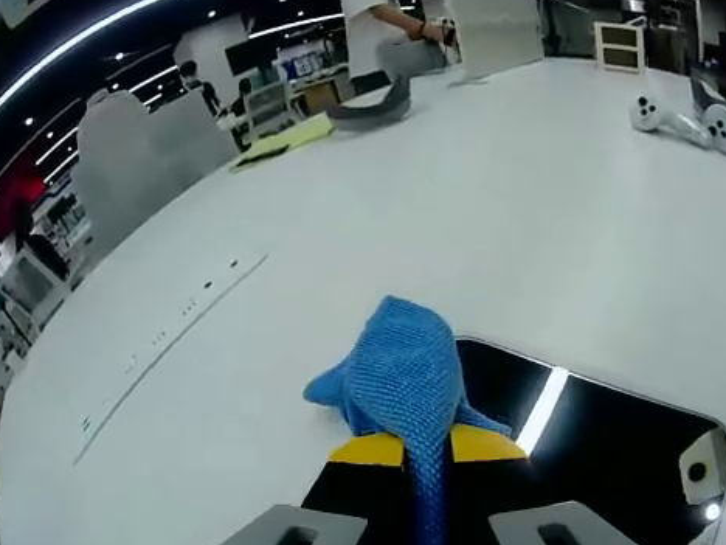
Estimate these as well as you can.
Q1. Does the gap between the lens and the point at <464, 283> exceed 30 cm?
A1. no

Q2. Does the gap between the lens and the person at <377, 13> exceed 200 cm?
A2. no

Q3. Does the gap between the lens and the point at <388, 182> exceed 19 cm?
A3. yes

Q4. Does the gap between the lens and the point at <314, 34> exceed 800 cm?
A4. no

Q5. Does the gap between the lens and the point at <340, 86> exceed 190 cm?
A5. yes

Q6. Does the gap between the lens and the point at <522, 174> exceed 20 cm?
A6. yes

